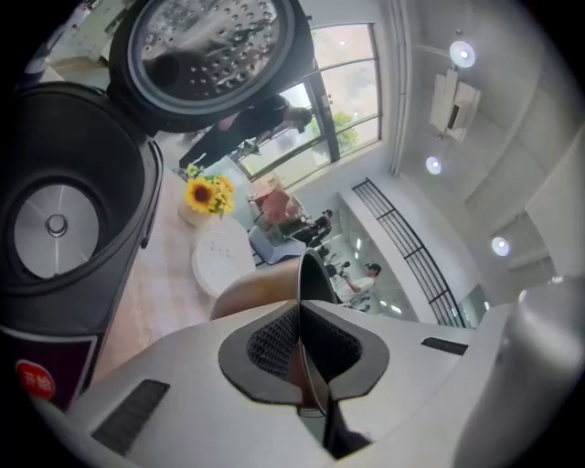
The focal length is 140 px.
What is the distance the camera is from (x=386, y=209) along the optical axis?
4.054 meters

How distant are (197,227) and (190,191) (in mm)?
137

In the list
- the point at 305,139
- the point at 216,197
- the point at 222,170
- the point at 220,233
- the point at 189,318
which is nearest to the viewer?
the point at 189,318

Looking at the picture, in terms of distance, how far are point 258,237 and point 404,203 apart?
187.30 inches

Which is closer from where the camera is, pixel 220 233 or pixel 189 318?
pixel 189 318

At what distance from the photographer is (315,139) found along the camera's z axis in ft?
10.559

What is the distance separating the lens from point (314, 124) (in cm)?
287.6

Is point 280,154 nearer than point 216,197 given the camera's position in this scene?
No

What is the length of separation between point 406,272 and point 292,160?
4439mm

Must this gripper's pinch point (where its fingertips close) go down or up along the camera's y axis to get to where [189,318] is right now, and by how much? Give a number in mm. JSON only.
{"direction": "down", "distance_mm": 133}

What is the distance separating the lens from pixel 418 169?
3.798 metres

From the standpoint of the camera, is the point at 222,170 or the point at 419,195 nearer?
the point at 222,170

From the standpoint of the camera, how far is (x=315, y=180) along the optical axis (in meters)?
4.096

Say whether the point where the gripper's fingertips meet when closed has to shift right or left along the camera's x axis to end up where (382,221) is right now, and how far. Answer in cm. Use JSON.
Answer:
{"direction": "right", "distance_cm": 268.9}

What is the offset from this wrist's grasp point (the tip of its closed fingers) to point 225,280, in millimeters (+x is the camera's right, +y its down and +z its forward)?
(-229, 93, 278)

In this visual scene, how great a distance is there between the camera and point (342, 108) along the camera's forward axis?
2.646 meters

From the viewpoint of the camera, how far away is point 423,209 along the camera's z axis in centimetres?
354.8

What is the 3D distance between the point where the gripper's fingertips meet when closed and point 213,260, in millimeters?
380

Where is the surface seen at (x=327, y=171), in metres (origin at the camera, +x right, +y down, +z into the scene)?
(0.924, -1.860, 3.933)

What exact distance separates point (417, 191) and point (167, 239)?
19.396 ft

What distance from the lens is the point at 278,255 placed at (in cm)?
144.4

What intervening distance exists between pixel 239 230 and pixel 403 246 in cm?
447.4

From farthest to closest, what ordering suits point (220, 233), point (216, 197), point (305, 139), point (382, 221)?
point (382, 221) → point (305, 139) → point (220, 233) → point (216, 197)

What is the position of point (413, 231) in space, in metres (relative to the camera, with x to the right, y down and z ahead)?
(3.510, -0.034, 3.458)

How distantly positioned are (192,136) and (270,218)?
2051mm

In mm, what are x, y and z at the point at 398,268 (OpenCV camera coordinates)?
(2819, 992, 3312)

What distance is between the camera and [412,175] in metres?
4.012
